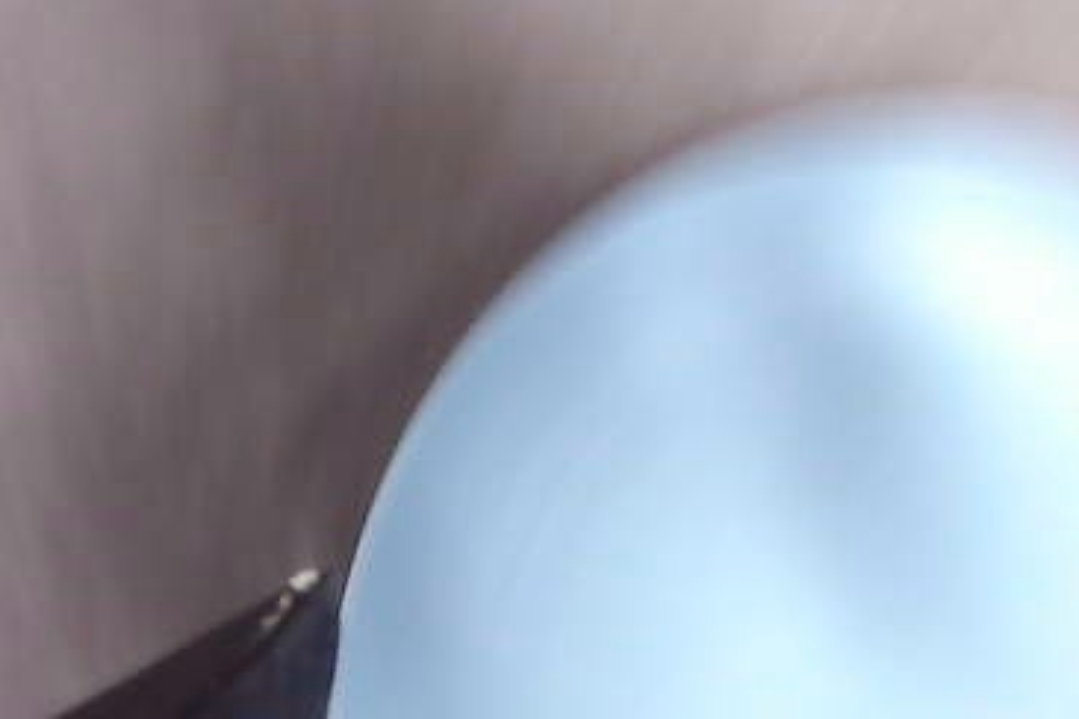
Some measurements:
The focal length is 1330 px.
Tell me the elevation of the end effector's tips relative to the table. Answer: 14.0cm
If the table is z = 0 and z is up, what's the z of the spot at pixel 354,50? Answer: 0.0cm
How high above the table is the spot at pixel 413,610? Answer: 2.2cm
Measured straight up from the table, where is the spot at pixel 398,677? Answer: 2.2cm
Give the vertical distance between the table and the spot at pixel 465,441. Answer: 2.7cm
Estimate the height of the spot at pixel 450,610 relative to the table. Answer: 1.6cm
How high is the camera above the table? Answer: 27.5cm
